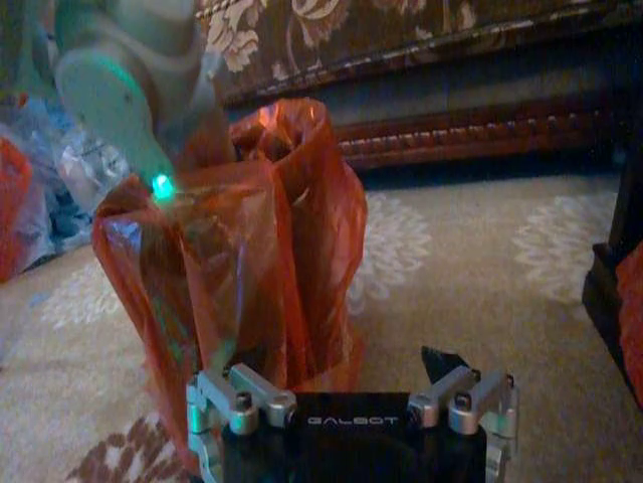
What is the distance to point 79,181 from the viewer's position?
1.00 metres

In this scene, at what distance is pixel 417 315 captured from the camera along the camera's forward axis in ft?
1.77

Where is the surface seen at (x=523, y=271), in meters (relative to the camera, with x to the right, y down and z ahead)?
(0.350, 0.031, 0.570)

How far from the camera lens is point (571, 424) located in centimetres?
36.5

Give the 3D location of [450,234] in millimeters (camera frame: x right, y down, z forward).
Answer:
(272, -20, 703)

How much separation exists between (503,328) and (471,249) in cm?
19.1

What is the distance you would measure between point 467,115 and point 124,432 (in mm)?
809

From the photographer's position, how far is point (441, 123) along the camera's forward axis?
2.542ft

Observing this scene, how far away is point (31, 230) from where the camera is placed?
0.95 meters

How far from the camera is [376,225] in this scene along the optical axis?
2.589ft

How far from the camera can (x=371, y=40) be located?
2.197 feet

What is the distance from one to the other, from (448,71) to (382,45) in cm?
17.6

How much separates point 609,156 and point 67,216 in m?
1.59

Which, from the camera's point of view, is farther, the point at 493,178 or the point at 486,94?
the point at 493,178

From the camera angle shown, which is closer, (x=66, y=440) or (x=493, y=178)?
(x=66, y=440)

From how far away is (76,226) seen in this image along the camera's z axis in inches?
41.81

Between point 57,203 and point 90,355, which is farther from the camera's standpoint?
point 57,203

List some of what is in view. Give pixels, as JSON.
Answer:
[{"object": "garbage bag", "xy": [252, 253]}]
